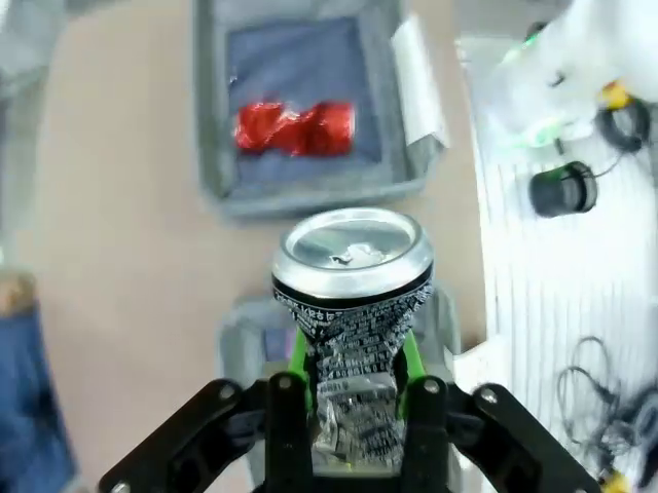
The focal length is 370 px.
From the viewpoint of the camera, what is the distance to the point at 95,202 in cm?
41.2

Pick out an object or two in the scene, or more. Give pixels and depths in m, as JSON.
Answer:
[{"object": "red can", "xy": [295, 129], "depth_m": 0.374}, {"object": "silvery can", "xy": [354, 308], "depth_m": 0.107}]

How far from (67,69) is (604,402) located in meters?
1.096

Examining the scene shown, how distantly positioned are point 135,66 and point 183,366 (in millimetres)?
399

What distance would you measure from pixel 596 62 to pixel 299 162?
0.397 metres

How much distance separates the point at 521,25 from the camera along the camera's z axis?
1.114 meters

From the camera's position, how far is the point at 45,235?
1.345 feet

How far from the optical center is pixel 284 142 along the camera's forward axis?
381mm

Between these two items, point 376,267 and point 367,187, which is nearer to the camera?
point 376,267

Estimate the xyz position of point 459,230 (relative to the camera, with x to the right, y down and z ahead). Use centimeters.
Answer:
(15.3, -2.5, 42.0)

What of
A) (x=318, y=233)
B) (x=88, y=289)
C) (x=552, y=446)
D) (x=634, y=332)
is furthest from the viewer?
(x=634, y=332)

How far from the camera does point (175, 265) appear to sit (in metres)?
0.413

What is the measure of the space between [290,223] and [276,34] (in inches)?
9.54

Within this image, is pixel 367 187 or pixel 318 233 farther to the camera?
pixel 367 187

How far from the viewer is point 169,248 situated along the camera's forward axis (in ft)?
1.354

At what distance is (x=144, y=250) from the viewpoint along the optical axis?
0.412 metres

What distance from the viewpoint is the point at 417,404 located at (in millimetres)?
97

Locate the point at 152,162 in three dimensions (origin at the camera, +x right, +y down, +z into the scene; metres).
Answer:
(-0.216, -0.109, 0.413)
